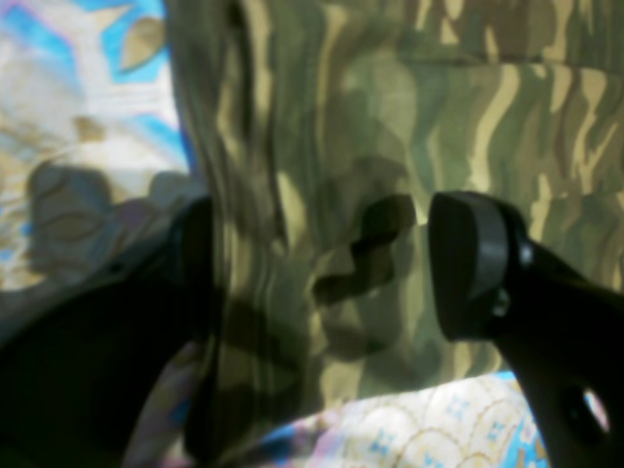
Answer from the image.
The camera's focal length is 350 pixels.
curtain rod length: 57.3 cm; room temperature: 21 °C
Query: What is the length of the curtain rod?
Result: The curtain rod is 57.3 cm long.
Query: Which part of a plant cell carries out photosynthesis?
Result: The chloroplast
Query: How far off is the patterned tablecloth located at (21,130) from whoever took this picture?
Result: Approximately 0.099 meters
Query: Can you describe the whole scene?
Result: A piece of camouflage-patterned fabric in greens and tans lies with visible folds on a light cloth decorated with blue and tan designs. Two dark gripper fingers reach in from the lower left and lower right and cast shadows. The whole view is rather blurry.
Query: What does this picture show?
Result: It shows a blurry close-up of a robot's dark gripper fingers over camouflage fabric lying on a colorful patterned cloth.
